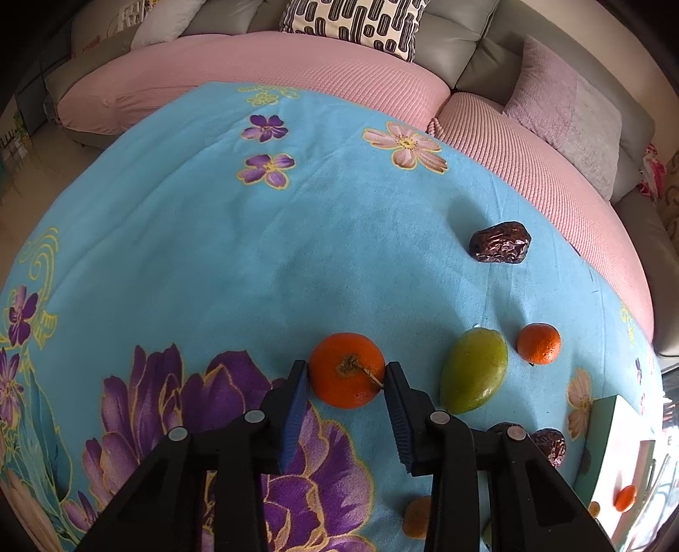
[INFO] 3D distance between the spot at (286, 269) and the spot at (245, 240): 3 centimetres.
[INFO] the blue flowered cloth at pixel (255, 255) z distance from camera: 14 centimetres.
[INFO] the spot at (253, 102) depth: 20 centimetres.
